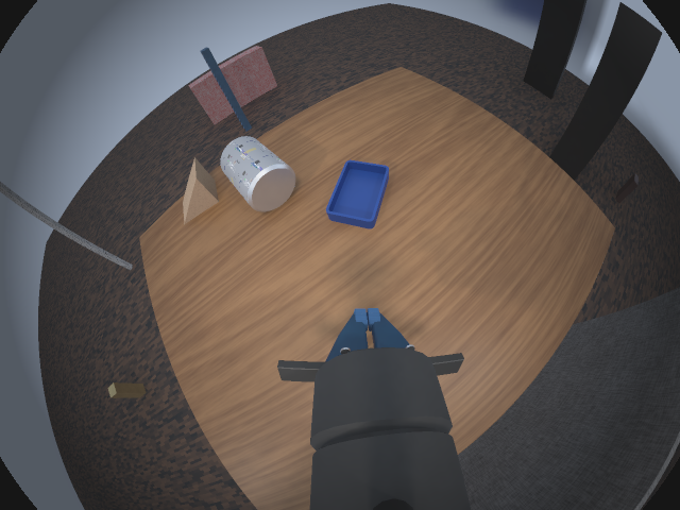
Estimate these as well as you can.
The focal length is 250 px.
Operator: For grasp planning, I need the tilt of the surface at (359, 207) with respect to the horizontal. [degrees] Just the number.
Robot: 0
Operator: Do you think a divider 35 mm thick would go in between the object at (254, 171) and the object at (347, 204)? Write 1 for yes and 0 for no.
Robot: 1
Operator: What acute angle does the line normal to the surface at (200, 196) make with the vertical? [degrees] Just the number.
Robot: 90
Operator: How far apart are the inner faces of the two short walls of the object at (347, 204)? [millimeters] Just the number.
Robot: 85
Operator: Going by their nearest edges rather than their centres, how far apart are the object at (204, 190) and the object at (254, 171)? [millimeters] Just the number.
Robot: 35
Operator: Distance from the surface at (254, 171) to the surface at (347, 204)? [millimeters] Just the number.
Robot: 128
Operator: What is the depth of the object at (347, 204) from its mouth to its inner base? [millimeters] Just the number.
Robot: 15
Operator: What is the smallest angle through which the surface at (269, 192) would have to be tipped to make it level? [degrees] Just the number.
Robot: 90
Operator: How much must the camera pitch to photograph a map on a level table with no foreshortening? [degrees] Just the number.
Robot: 24
